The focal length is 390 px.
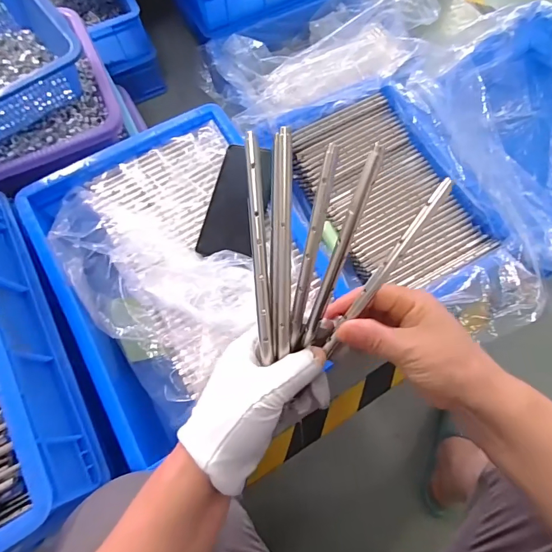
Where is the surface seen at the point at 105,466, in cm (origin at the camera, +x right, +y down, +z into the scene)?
(-17.5, 19.6, 42.9)

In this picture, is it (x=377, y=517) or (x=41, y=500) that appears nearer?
(x=41, y=500)

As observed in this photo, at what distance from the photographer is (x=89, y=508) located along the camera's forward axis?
1.137ft

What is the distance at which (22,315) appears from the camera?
461mm

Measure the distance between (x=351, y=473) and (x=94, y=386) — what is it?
1.586ft

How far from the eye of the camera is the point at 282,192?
25.9cm

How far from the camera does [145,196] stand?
0.538 m

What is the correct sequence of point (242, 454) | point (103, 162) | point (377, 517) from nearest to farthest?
point (242, 454) < point (103, 162) < point (377, 517)

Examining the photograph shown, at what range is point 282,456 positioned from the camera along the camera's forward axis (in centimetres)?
70.2

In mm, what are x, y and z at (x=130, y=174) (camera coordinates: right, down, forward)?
(-199, -143, 548)

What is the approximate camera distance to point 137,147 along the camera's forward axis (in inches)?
22.47

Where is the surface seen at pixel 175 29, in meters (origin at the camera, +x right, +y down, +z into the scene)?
(-0.307, -0.766, 1.197)

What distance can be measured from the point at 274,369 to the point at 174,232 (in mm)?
317

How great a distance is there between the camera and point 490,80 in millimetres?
751

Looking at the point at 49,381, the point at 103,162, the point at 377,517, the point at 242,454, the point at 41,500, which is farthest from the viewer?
the point at 377,517

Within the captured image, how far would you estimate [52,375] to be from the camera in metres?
0.454

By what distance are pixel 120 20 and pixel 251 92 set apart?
292 millimetres

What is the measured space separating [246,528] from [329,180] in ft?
1.101

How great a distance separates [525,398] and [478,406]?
0.033 metres

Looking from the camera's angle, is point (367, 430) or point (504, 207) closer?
point (504, 207)

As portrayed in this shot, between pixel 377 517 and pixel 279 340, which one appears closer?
pixel 279 340

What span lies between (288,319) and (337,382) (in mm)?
503

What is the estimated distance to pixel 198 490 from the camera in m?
0.254
